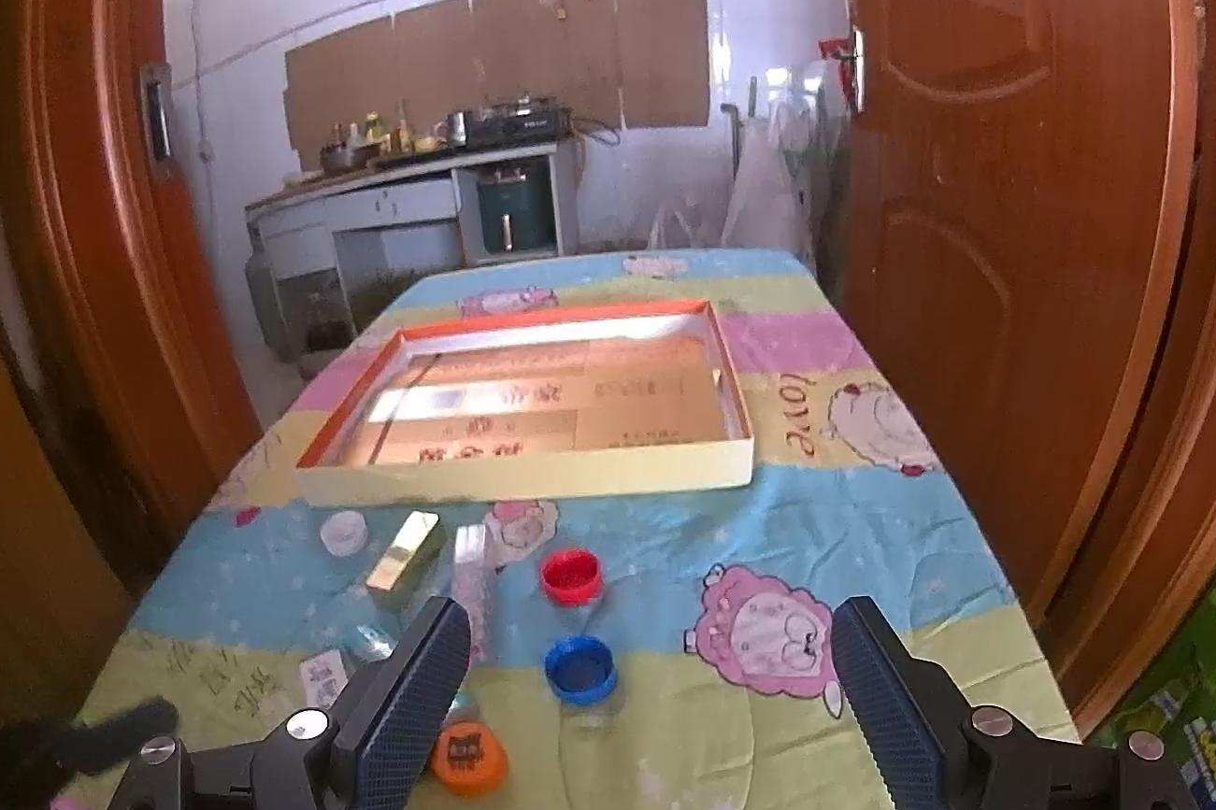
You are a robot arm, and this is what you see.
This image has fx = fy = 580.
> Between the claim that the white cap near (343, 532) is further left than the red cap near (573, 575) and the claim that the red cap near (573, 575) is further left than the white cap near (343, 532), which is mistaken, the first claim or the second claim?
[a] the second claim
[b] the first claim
[a] the second claim
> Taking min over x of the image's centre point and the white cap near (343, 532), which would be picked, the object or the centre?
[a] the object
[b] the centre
[a] the object
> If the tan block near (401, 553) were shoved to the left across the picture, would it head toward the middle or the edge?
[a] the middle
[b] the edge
[b] the edge
